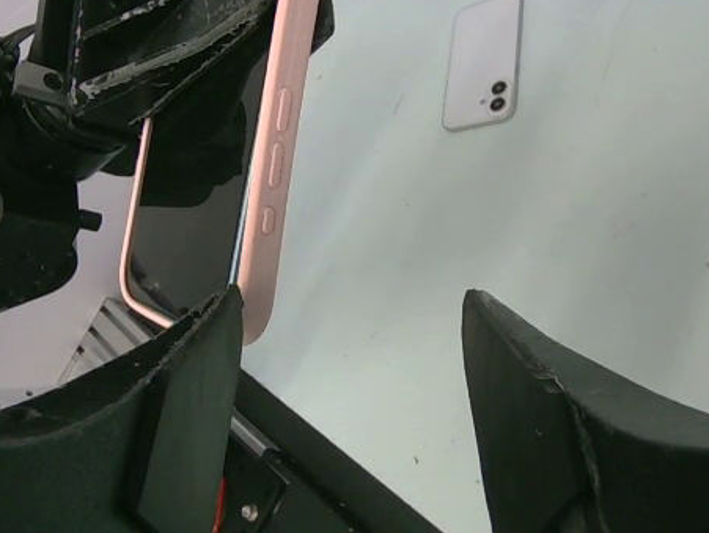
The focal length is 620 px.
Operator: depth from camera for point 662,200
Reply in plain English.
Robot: The camera is 43.2 centimeters from point 662,200.
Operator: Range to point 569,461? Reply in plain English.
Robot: About 7.5 centimeters.
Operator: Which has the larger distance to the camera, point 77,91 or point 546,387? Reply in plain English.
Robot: That would be point 77,91.
